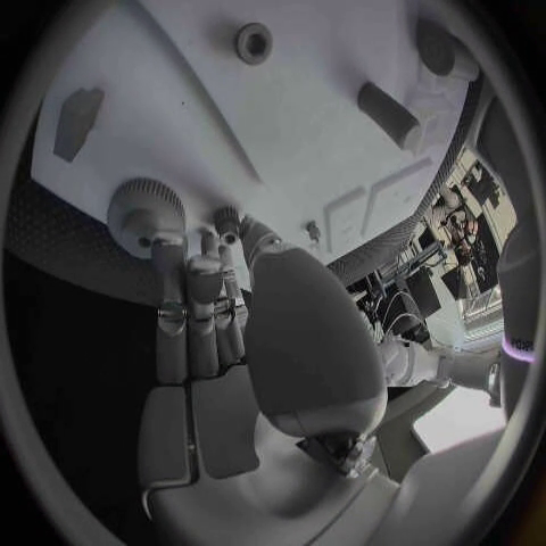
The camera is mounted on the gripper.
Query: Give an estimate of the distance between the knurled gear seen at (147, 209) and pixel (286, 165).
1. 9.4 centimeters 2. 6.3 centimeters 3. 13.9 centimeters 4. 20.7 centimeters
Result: 1.
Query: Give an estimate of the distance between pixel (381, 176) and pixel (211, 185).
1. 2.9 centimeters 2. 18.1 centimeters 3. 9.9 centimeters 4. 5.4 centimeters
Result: 2.
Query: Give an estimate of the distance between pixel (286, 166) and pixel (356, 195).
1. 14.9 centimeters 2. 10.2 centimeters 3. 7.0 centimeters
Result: 2.
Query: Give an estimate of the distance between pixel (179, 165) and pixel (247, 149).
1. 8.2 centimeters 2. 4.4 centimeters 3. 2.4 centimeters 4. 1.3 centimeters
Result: 2.
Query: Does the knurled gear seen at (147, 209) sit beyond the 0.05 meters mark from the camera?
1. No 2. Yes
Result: 2.
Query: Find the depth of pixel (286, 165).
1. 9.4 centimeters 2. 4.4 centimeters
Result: 1.
